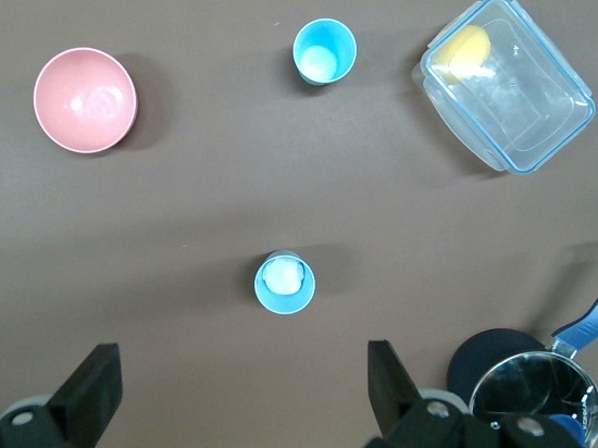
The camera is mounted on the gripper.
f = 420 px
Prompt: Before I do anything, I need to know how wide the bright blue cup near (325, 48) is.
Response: about 83 mm

